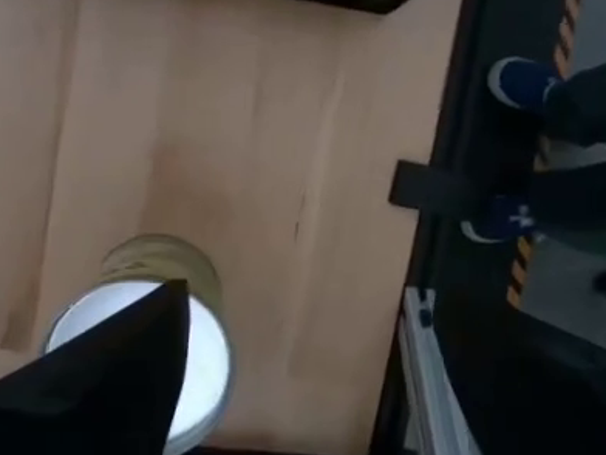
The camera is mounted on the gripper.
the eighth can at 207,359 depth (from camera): 175 millimetres
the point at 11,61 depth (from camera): 237 millimetres
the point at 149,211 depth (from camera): 261 millimetres
